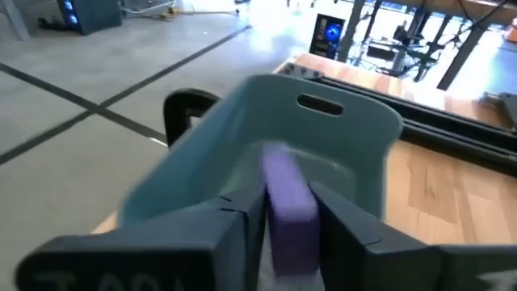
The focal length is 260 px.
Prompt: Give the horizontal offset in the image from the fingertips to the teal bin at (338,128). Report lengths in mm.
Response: right by 63 millimetres

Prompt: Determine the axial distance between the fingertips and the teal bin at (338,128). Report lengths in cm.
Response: 14.7 centimetres

